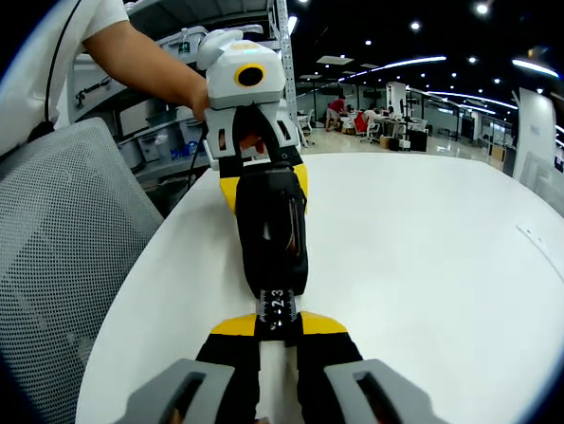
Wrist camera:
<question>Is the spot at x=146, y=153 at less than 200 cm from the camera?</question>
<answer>Yes</answer>
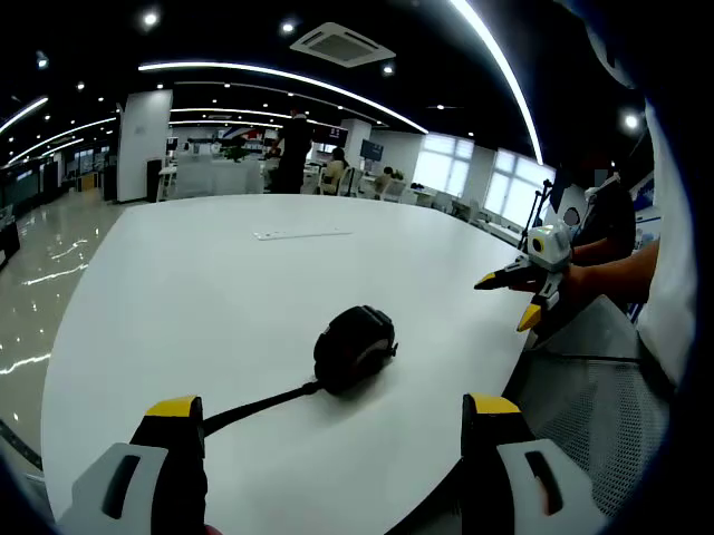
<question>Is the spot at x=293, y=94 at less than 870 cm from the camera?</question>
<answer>Yes</answer>
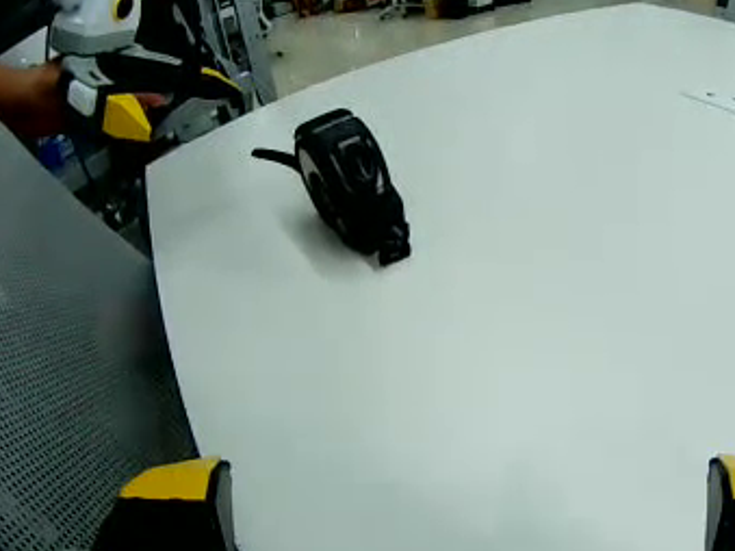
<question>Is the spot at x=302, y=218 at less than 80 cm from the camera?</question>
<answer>Yes</answer>
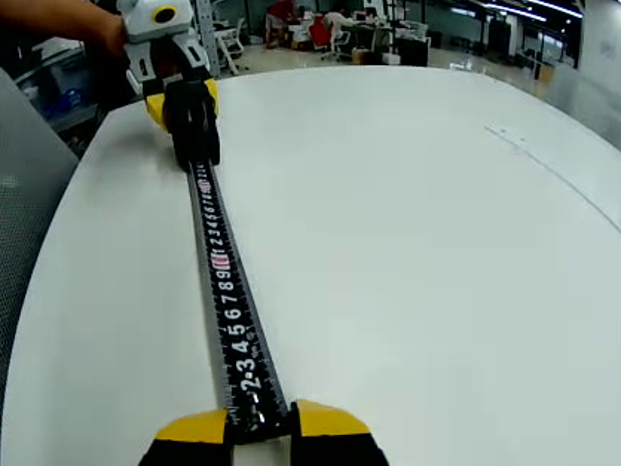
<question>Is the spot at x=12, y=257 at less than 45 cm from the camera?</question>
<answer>Yes</answer>
